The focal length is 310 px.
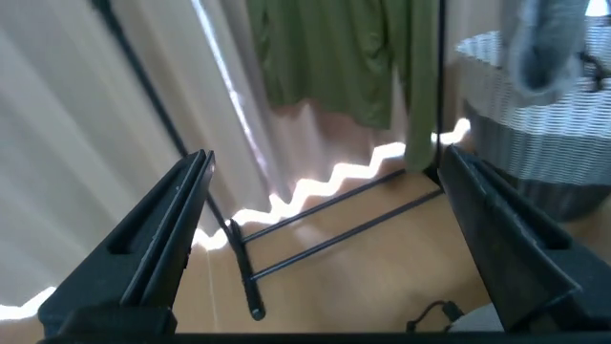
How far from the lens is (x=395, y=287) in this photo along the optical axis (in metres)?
0.897

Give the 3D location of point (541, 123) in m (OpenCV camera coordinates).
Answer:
(0.576, -0.115, 0.756)

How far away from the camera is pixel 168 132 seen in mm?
731

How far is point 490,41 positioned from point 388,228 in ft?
2.154

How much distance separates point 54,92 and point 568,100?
1.187 meters

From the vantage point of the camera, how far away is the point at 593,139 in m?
0.724

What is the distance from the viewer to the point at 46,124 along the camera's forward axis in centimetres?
80.7

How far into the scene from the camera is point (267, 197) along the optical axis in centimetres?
116.6

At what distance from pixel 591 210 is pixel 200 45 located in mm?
1151

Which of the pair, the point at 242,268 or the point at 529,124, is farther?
the point at 242,268

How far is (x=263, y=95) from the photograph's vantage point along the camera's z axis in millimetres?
966

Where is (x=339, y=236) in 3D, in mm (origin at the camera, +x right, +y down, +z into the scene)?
(123, 219, 1066)

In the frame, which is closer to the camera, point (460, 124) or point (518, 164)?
point (518, 164)

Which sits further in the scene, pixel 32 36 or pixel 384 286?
pixel 384 286

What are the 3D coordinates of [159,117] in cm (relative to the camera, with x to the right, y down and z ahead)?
(-32.1, -12.2, 70.5)

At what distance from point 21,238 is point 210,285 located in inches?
22.98

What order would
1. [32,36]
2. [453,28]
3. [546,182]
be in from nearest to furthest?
[32,36] < [546,182] < [453,28]

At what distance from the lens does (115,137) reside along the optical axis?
0.882 metres

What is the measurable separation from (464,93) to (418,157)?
0.344 meters

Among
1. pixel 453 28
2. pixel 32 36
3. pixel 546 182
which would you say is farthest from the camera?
pixel 453 28

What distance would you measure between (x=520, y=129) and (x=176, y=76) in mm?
915

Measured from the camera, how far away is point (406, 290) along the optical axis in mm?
883

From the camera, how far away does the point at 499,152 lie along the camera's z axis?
2.872 ft
